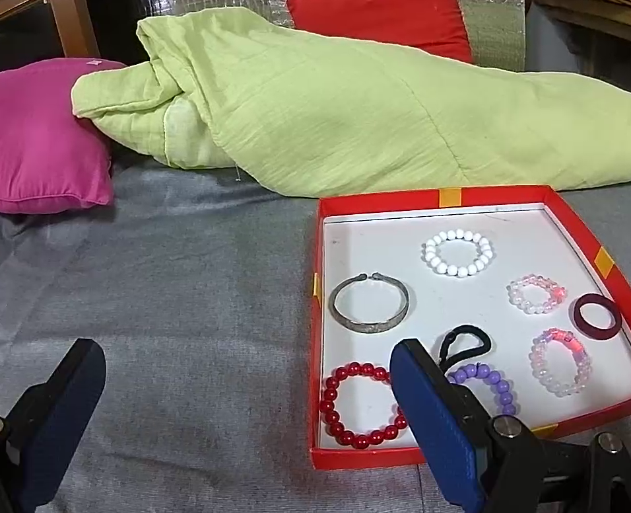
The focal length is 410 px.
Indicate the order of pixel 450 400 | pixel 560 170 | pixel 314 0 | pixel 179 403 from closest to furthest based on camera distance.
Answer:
1. pixel 450 400
2. pixel 179 403
3. pixel 560 170
4. pixel 314 0

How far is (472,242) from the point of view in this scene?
0.374m

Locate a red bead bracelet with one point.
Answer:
[360,406]

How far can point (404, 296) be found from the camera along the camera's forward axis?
1.078ft

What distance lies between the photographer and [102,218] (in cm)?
49.6

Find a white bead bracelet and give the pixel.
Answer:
[457, 252]

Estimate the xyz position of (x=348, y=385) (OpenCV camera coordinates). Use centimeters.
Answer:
(2.4, 8.8, 27.0)

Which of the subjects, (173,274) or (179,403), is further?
(173,274)

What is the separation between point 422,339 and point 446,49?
77.5 centimetres

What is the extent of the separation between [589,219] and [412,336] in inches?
11.30

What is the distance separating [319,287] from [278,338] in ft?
0.173

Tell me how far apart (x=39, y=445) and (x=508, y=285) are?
34.1 cm

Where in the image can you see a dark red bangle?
[597, 316]

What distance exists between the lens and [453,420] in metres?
0.082

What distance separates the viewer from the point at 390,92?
424 millimetres

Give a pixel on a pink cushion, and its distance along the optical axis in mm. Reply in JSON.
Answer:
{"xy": [1, 137], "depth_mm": 398}

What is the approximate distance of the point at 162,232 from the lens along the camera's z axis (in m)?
0.462

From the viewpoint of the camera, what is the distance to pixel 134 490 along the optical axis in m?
0.208

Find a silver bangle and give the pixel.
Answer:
[369,302]

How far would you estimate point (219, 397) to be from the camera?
26.9cm

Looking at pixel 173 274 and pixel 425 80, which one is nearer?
pixel 173 274

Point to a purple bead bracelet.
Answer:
(492, 379)

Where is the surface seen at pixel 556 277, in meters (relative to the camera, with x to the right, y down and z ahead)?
(0.223, 0.021, 0.324)
